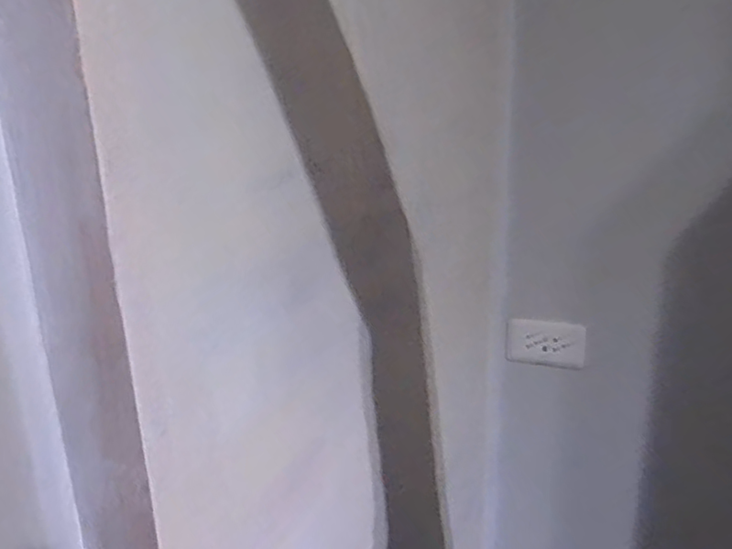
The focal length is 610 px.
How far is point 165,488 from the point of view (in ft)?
0.96

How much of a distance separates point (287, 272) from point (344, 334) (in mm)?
102

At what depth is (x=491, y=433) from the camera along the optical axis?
41.76 inches

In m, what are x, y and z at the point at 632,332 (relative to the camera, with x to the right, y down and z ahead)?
(0.392, 0.085, 0.899)

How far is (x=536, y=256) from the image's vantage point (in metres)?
0.93

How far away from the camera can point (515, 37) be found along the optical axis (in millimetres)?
797

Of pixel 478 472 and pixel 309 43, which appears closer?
pixel 309 43

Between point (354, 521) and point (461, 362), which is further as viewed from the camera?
point (461, 362)

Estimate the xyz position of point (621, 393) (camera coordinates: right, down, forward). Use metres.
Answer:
(0.396, 0.184, 0.947)

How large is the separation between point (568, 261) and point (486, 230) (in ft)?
0.42

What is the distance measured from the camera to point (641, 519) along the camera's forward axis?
3.271 ft

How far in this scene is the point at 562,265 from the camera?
0.91 metres

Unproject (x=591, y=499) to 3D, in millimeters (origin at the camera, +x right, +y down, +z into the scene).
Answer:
(378, 377, 1027)

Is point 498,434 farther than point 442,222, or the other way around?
point 498,434

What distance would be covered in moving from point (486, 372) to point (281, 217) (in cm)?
72.6

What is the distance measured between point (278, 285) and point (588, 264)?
0.63m

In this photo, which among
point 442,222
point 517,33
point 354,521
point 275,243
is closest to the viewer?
point 275,243

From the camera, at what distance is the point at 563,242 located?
0.89 m

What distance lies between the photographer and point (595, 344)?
0.94 metres

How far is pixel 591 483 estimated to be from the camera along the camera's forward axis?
1.02 metres

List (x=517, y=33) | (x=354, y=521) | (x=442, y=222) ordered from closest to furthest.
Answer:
1. (x=354, y=521)
2. (x=517, y=33)
3. (x=442, y=222)

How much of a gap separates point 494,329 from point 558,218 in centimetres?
21.9

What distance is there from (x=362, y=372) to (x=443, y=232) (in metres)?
0.49
